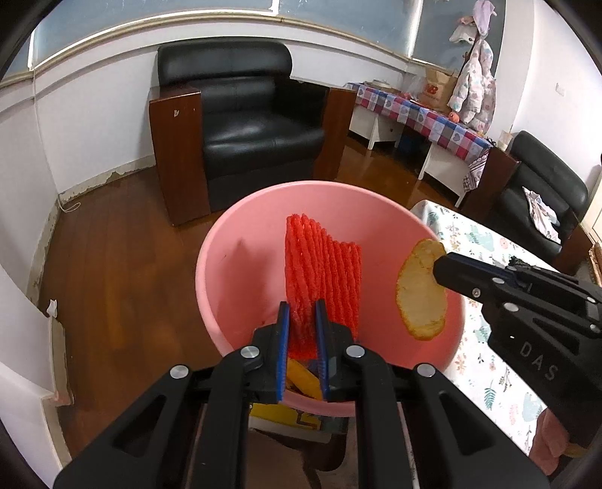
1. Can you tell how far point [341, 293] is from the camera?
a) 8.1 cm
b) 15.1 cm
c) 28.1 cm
b
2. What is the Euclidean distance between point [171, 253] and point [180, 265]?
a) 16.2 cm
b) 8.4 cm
b
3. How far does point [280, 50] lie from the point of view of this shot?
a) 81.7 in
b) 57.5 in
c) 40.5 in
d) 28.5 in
c
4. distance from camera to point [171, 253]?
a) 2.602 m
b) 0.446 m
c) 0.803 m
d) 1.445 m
c
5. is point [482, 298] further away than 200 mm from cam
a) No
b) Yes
a
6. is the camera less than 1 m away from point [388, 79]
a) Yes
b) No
b
